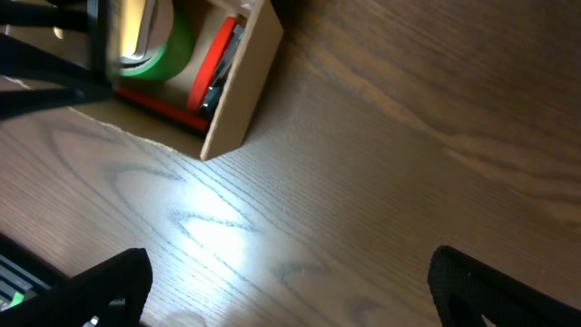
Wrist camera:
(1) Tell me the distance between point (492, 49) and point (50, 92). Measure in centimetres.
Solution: 35.1 cm.
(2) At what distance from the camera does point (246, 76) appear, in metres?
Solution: 0.246 m.
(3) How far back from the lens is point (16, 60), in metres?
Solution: 0.119 m.
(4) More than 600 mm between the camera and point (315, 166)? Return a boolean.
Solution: False
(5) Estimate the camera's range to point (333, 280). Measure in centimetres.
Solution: 33.8 cm.
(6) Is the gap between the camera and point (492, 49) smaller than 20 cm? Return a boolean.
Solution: False
